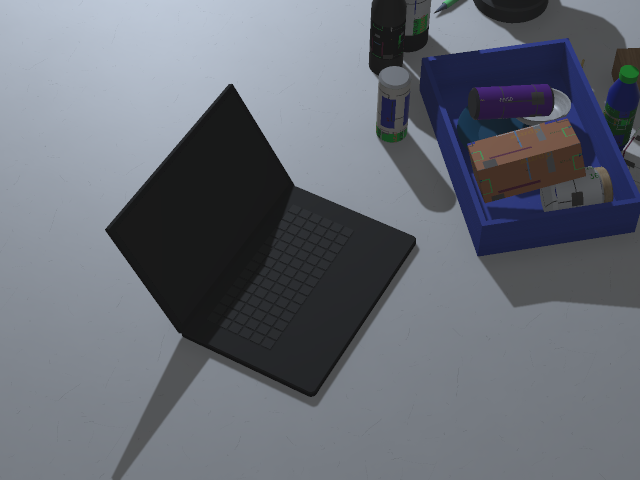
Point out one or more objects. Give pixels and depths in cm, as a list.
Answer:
- can (393, 104): 230.7 cm

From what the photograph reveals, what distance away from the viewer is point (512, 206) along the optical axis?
2291 mm

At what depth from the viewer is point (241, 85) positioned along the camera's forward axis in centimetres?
246.7

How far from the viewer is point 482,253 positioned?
2224 mm

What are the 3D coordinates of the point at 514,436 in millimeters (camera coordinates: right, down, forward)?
(277, 280, 2020)

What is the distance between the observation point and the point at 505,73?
96.98 inches

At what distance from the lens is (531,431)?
2.025 metres

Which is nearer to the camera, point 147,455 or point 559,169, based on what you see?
point 147,455

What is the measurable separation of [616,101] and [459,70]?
0.289 meters

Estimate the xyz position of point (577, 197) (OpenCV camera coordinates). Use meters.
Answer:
(0.404, -0.067, 2.220)

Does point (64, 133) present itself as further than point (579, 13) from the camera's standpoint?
No

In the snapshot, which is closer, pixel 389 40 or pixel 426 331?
pixel 426 331

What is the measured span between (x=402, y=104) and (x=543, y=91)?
0.763 ft

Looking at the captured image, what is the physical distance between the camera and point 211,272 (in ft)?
7.095

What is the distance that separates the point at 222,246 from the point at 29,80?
21.40 inches

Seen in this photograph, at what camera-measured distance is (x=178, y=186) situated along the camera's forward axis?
2114mm

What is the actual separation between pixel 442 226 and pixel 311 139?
11.17 inches

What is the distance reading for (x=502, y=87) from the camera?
2317mm
